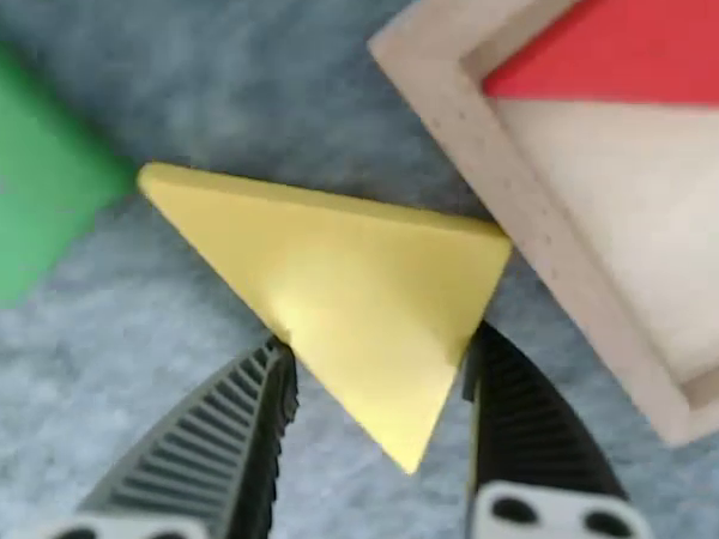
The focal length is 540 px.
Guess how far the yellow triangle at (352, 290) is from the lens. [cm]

10.6

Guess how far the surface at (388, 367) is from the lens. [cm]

11.5

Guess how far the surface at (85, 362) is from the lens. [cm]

10.4

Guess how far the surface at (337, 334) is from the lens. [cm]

11.0

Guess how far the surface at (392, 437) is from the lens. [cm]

12.5

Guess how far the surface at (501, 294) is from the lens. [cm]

11.2

